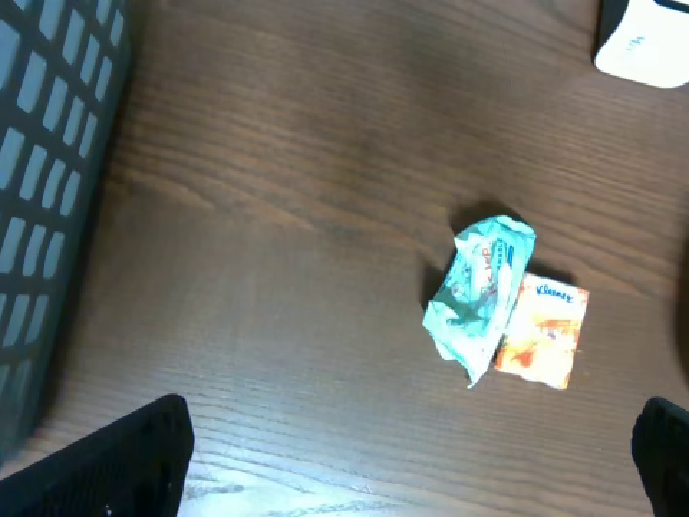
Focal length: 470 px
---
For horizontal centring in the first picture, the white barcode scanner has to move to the left.
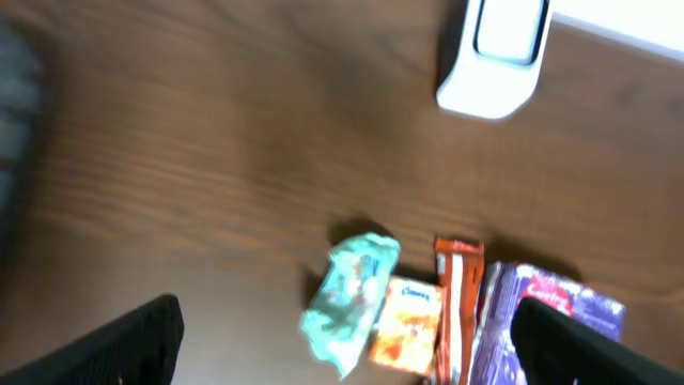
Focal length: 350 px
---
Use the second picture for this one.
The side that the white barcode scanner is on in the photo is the right.
